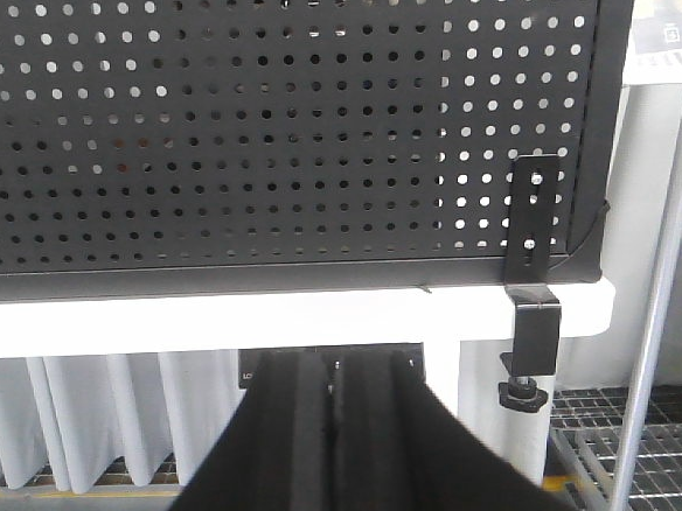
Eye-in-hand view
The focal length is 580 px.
The real-world distance between the surface at (377, 464) and the clamp bracket @ (531, 266) is approximately 35.2 centimeters.
The surface at (377, 464) lies at roughly 8.2 centimeters from the camera.
Relative to the camera, the clamp bracket @ (531, 266) sits at a depth of 40.9 centimeters.
The depth of the surface at (537, 459) is 131.4 centimeters.
